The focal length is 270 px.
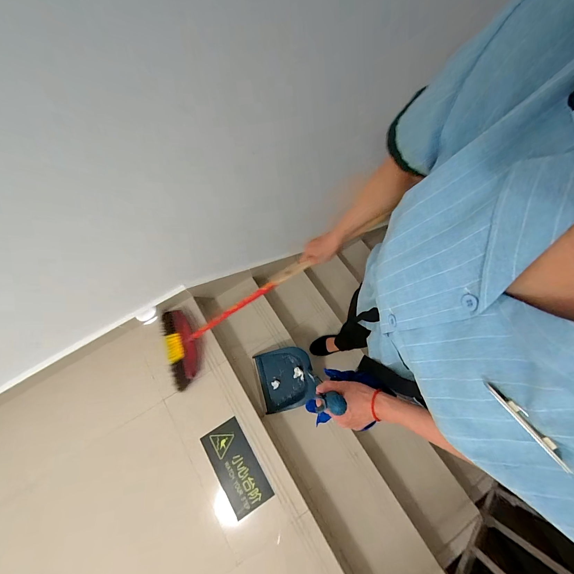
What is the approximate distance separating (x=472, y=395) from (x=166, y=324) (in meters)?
1.119

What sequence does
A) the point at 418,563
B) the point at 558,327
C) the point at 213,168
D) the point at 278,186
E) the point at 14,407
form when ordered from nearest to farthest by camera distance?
the point at 558,327
the point at 213,168
the point at 278,186
the point at 418,563
the point at 14,407

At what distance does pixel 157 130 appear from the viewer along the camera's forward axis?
356mm

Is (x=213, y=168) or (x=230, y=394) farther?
(x=230, y=394)

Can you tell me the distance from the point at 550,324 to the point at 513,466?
0.143 meters

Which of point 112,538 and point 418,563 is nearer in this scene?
point 418,563

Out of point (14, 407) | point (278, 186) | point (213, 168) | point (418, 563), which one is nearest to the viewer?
point (213, 168)

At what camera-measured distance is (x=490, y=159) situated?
0.207 metres

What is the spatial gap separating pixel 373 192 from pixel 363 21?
10.99 inches

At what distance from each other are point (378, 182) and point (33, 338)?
1.185 m

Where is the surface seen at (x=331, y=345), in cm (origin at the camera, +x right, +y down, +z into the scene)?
(22.3, 29.2, 135.2)

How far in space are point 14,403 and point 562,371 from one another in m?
1.675

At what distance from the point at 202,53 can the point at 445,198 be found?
251 millimetres

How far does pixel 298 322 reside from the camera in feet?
4.606

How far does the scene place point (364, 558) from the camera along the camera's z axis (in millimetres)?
1014

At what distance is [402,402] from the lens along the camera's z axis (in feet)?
1.541

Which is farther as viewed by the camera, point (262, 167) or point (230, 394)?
point (230, 394)

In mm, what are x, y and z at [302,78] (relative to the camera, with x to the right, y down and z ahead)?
(17, -237, 305)

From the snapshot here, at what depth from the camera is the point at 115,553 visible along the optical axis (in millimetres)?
1126

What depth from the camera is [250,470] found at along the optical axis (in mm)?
975

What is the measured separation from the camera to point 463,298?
0.251 m

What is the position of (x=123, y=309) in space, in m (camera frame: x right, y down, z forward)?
(-0.629, 0.088, 1.034)

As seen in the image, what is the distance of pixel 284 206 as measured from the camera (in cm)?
54.9
